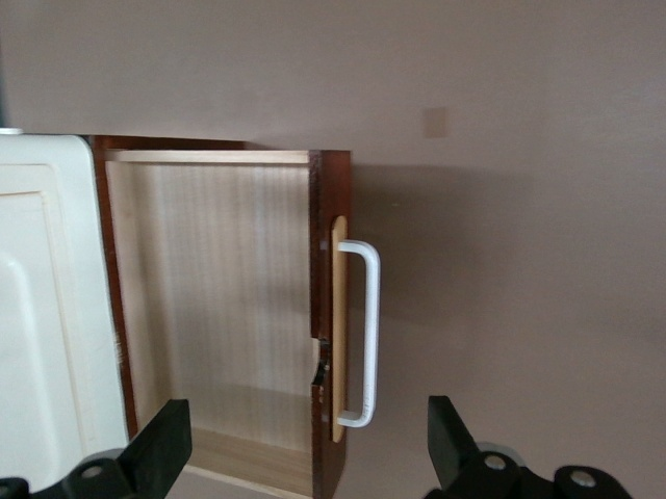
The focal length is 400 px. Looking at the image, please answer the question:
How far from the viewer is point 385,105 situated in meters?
0.420

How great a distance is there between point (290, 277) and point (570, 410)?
1.071 ft

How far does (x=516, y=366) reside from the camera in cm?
43.3

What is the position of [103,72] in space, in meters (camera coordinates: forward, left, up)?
(0.549, 0.319, 0.251)

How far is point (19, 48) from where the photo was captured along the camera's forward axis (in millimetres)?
598

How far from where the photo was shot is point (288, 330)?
38.7 cm

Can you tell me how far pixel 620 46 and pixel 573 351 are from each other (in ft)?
0.928

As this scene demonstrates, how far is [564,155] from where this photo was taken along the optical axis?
0.371 m

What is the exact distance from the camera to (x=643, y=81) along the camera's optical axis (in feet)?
1.105

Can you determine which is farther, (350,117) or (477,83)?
(350,117)

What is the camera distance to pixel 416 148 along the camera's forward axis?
1.372ft

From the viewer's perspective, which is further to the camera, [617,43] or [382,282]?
[382,282]

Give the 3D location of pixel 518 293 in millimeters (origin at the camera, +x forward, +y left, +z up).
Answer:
(414, -188, -40)

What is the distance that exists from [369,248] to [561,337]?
0.776ft

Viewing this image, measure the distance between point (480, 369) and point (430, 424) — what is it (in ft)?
1.110

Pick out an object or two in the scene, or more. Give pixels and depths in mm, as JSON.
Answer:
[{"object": "handle", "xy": [372, 333], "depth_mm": 348}, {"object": "drawer", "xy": [209, 313], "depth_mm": 413}]

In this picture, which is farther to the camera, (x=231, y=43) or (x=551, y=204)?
(x=231, y=43)

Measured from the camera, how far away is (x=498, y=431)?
0.457 metres
